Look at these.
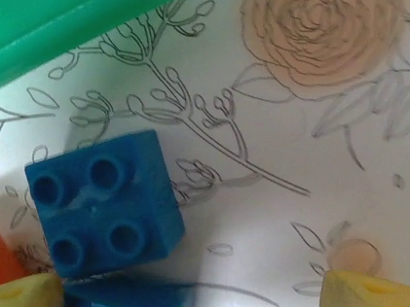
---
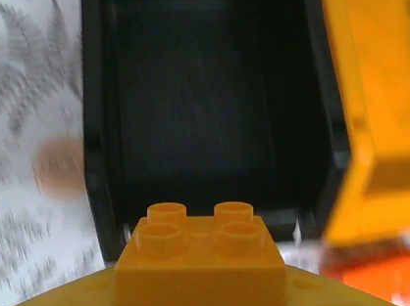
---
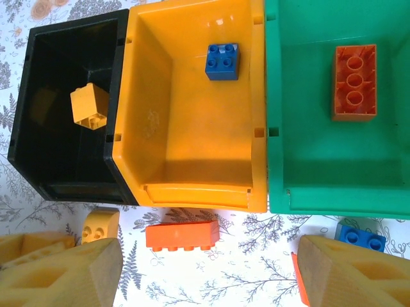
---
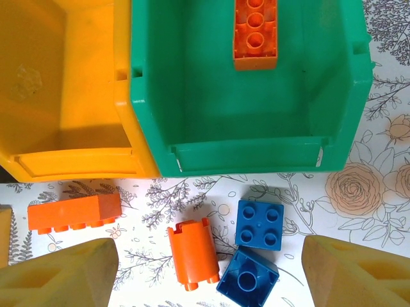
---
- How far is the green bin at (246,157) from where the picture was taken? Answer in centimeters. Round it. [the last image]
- 16 cm.
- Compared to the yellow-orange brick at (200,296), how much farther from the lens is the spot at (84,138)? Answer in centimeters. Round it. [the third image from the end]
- 10 cm.
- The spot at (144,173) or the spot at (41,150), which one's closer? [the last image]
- The spot at (144,173).
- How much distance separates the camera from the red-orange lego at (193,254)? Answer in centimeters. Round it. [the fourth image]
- 17 cm.
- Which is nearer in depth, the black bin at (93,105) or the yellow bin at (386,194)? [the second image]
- The black bin.
